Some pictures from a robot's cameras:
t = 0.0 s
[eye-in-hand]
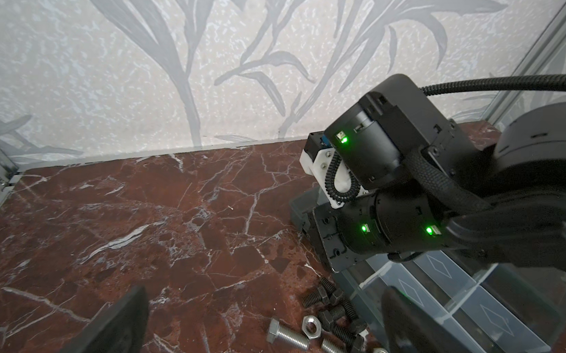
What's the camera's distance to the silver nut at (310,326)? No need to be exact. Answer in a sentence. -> In this image, the depth of the silver nut at (310,326) is roughly 31 centimeters.
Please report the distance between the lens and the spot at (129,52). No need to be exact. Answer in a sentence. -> In this image, the depth of the spot at (129,52) is roughly 38 centimeters.
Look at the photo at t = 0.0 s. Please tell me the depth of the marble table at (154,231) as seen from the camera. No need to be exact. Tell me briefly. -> The depth of the marble table at (154,231) is 37 centimeters.
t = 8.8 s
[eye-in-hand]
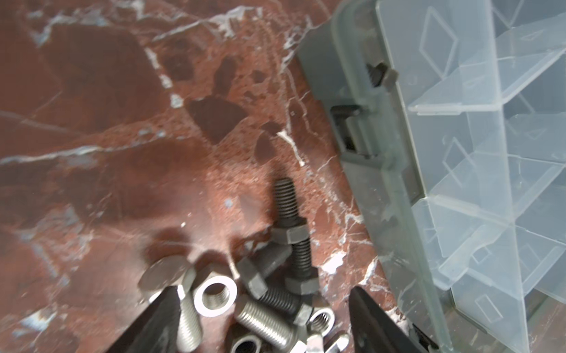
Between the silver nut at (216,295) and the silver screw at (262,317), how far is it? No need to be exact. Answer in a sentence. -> The estimated distance from the silver nut at (216,295) to the silver screw at (262,317) is 3 centimeters.
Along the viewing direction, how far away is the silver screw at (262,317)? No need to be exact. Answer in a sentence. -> The distance from the camera to the silver screw at (262,317) is 15 centimeters.
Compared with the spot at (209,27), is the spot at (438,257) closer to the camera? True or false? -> False.
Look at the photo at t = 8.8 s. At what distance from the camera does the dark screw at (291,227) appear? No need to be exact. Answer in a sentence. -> The distance between the lens and the dark screw at (291,227) is 13 centimeters.
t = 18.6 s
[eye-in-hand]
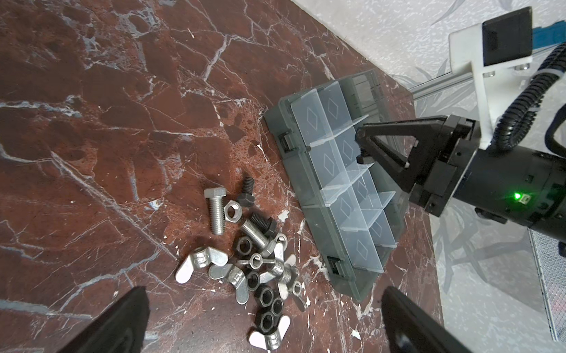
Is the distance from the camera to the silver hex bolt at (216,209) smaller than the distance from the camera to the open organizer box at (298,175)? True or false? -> True.
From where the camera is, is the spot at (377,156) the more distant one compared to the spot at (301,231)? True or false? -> False.
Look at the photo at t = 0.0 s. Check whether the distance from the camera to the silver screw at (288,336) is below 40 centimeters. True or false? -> True.
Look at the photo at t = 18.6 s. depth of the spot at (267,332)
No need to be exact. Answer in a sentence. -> Looking through the camera, the spot at (267,332) is about 28 centimeters away.
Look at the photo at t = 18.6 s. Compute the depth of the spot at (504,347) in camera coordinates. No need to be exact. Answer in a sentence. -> The spot at (504,347) lies at roughly 62 centimeters from the camera.
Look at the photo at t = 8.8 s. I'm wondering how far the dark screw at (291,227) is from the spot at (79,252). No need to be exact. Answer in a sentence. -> distance from the spot at (79,252) to the dark screw at (291,227) is roughly 11 centimeters
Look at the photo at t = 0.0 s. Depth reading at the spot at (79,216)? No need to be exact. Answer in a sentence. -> The distance from the camera to the spot at (79,216) is 37 centimeters.
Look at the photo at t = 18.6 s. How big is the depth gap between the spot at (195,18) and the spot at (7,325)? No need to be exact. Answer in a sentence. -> The front-to-back separation from the spot at (7,325) back to the spot at (195,18) is 13 centimeters.
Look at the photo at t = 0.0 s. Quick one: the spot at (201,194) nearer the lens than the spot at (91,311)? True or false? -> False.
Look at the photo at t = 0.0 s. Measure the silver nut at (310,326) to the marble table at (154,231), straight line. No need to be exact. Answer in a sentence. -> The actual distance between the silver nut at (310,326) and the marble table at (154,231) is close to 27 centimeters.
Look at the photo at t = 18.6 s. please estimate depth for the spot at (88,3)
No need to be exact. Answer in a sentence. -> The camera sees the spot at (88,3) at a depth of 21 centimeters.
